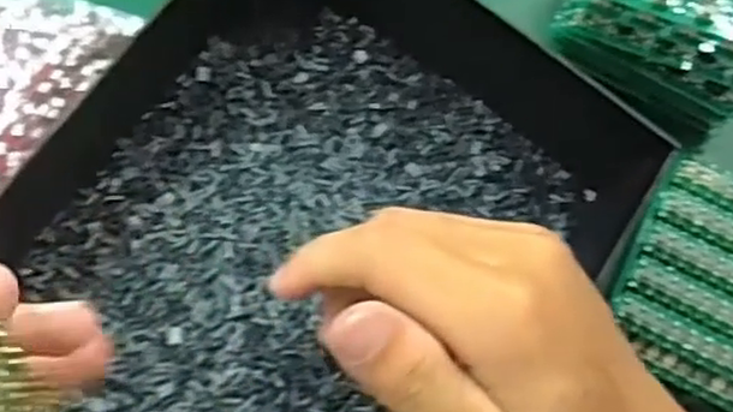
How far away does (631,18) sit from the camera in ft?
1.141

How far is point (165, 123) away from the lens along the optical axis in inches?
13.10

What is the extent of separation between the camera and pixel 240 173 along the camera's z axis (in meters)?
0.323

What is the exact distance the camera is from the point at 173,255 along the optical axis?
1.005ft

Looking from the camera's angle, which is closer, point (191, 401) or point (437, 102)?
point (191, 401)

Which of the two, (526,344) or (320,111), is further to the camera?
(320,111)

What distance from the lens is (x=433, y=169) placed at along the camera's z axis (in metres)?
0.343

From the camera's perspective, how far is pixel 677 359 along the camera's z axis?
352 mm

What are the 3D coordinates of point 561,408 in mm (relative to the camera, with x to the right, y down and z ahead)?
(51, 54, 215)

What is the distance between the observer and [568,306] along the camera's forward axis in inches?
8.81

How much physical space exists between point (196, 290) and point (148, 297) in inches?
0.74

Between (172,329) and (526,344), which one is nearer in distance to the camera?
(526,344)

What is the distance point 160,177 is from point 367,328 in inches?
5.91

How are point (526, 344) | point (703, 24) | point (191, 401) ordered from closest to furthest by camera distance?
point (526, 344), point (191, 401), point (703, 24)

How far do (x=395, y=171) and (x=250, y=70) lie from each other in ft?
0.243

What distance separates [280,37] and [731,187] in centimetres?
21.1

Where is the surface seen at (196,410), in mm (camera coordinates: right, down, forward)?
(-61, 74, 288)

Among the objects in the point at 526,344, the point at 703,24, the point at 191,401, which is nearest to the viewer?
the point at 526,344

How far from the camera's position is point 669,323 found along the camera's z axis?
1.151 feet

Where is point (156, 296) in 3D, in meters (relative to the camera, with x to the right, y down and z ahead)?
(-0.079, 0.034, 0.301)

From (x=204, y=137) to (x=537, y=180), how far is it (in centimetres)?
14.2

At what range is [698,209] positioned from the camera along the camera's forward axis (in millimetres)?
369

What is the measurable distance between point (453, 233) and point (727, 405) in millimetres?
196
